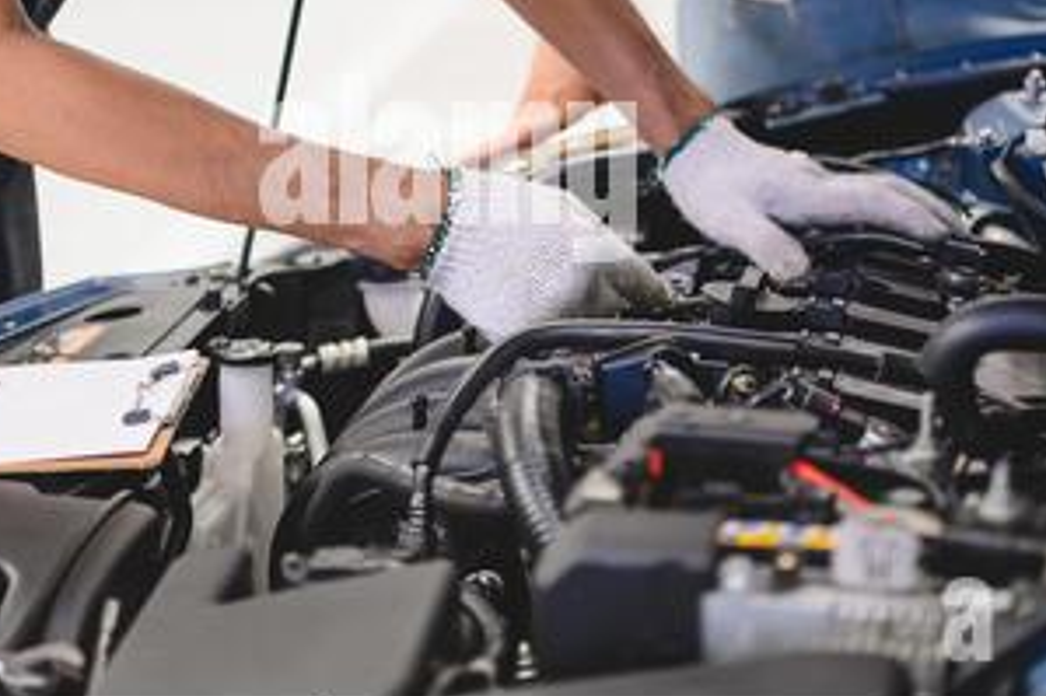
How far back from the lens is the white work glove at (x=785, y=197)?
about 7 feet
Which sits closer to the camera, the surface at (x=306, y=613) or the blue jeans at (x=886, y=1), in this frame?
the surface at (x=306, y=613)
Please determine whether the surface at (x=204, y=190) is closer to the camera than the surface at (x=680, y=512).
nope
distance from the surface at (x=306, y=613) to the blue jeans at (x=886, y=1)?
about 4 feet
What's the z-distance of the surface at (x=876, y=145) from the camera?
about 8 feet
